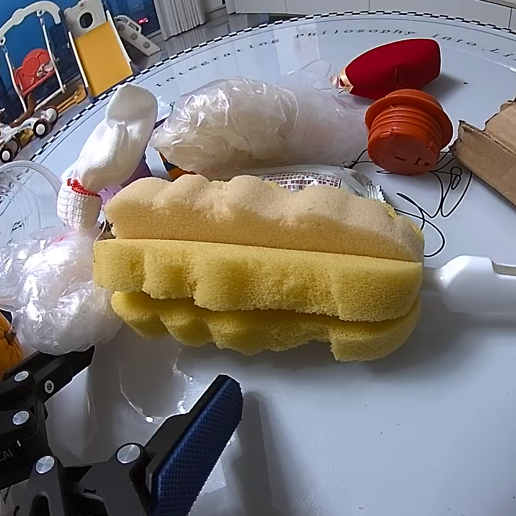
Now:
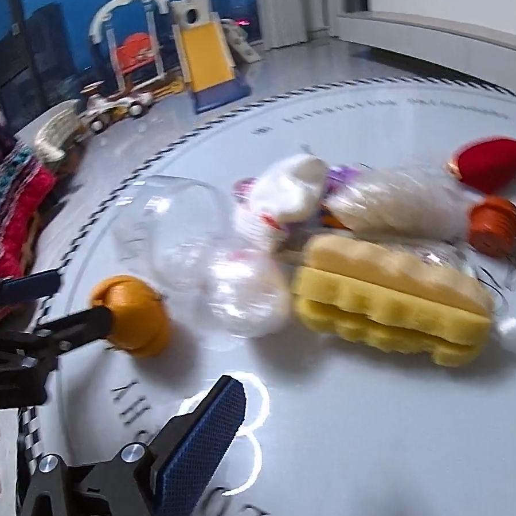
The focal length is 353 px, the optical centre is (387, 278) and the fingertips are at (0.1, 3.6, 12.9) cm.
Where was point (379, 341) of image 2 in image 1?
[229, 340]
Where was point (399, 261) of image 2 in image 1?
[237, 192]
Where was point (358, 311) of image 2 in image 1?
[177, 295]
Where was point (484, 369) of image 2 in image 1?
[426, 350]
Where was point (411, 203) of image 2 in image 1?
[270, 111]
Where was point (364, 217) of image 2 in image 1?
[197, 146]
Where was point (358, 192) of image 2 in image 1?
[185, 111]
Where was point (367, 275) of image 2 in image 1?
[184, 228]
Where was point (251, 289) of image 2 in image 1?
[61, 281]
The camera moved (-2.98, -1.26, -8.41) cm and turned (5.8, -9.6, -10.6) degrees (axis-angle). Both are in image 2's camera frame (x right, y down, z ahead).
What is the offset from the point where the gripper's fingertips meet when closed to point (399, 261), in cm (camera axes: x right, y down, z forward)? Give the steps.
In image 1: (237, 192)
Lens distortion: too large to triangulate
Estimated depth ≈ 18.5 cm
Right of the camera = (x − centre x) × depth / focal length = (399 − 387) × 18.5 / 353 = 0.6 cm
Down from the camera = (y − centre y) × depth / focal length = (261 − 278) × 18.5 / 353 = -0.9 cm
From the fingertips = (right, down, depth) − fingertips = (0.6, -0.9, 18.5) − (0.1, 3.6, 12.9) = (0.5, -4.5, 5.6) cm
If I closed now, would that point be between the fingertips? no
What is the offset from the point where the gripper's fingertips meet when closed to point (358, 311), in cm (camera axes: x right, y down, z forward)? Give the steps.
In image 1: (177, 295)
Lens distortion: too large to triangulate
Estimated depth ≈ 18.1 cm
Right of the camera = (x − centre x) × depth / focal length = (358 − 387) × 18.1 / 353 = -1.5 cm
Down from the camera = (y − centre y) × depth / focal length = (311 − 278) × 18.1 / 353 = 1.7 cm
From the fingertips = (right, down, depth) − fingertips = (-1.5, 1.7, 18.1) − (0.1, 3.6, 12.9) = (-1.6, -1.9, 5.2) cm
If I closed now, would that point be between the fingertips? no
